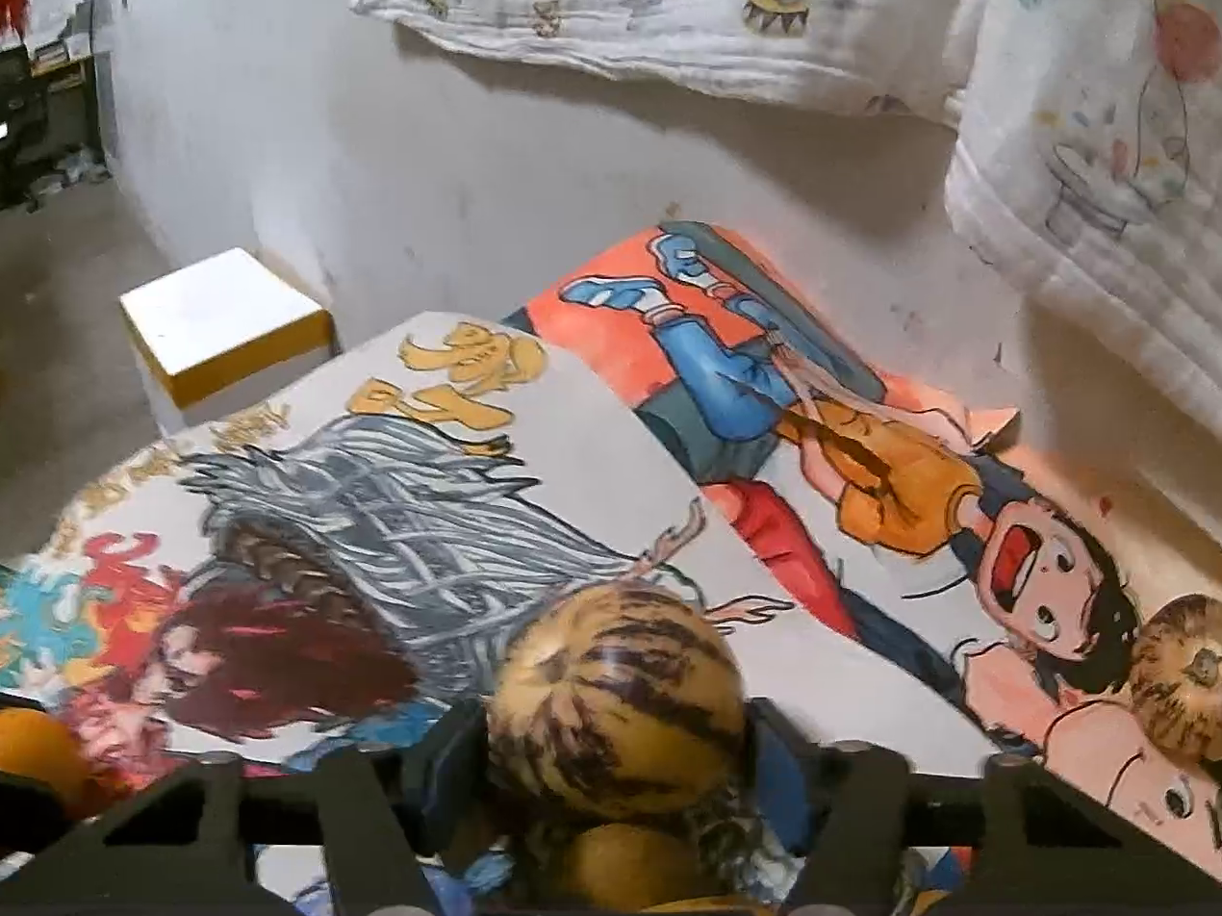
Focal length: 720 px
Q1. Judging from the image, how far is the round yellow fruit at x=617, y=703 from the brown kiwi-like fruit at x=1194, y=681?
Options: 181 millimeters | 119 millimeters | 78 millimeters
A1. 181 millimeters

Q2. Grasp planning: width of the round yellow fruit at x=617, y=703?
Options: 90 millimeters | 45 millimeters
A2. 45 millimeters

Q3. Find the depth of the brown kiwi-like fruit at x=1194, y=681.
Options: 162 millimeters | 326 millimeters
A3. 162 millimeters

